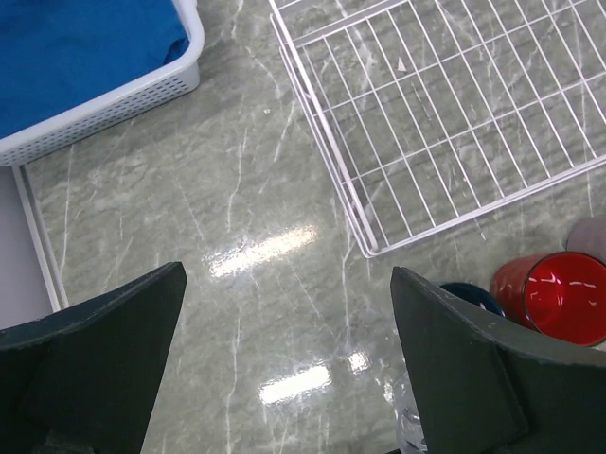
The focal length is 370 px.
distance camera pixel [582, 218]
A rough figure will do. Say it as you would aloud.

Forty-two centimetres.

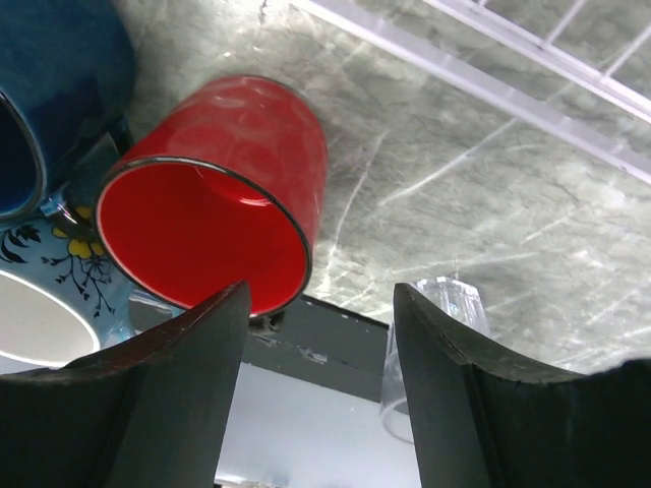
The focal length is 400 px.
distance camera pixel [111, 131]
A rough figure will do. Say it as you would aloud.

Twenty centimetres.

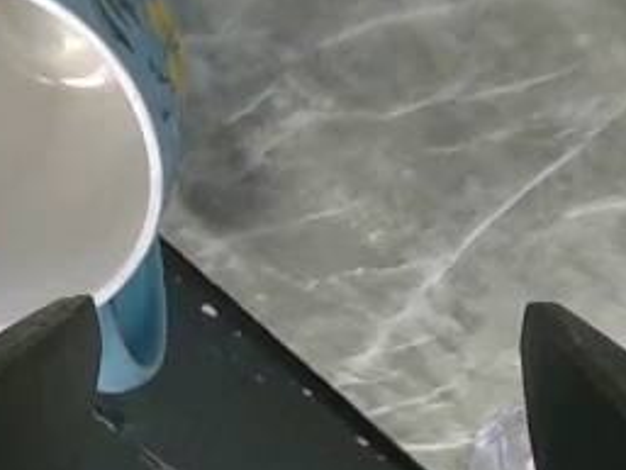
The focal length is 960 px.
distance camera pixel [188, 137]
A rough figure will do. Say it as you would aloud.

Thirty centimetres.

